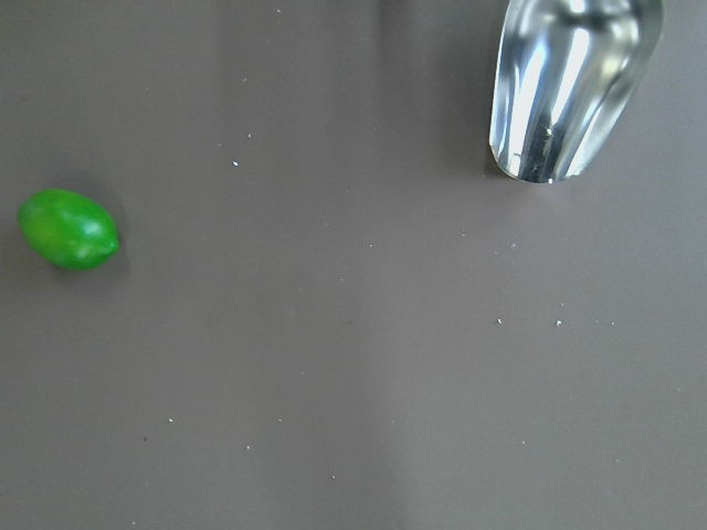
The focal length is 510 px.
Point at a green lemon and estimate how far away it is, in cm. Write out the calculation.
Pixel: (67, 229)
Edges: (33, 194), (102, 263)
Size in the image = √((102 - 33)² + (263 - 194)²) = 98 px
Actual size ≈ 6.7 cm
Distance from the camera = focal length · actual size / size in the image = 510 · 6.7 / 98 = 34.9 cm
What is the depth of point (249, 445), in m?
0.381
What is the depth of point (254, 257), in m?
0.381
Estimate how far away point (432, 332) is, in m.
0.368
